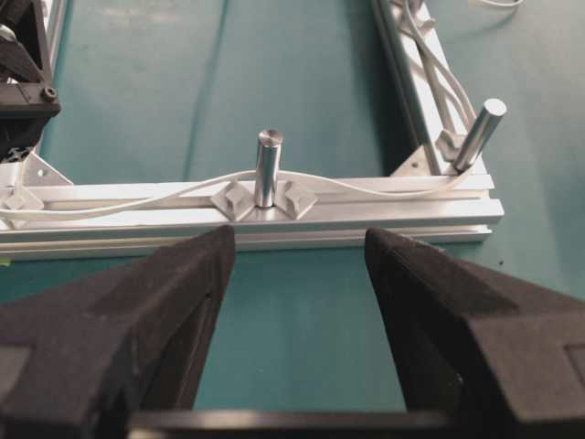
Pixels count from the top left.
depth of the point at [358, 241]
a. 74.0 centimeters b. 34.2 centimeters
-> b
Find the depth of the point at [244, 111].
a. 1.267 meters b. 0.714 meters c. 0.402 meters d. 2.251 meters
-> c
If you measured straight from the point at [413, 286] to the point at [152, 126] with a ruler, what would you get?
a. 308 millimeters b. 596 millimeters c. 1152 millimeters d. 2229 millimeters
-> a
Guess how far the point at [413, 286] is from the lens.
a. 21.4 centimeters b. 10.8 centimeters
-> b
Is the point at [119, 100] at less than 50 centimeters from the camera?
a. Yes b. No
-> a
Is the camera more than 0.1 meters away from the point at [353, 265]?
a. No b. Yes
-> b
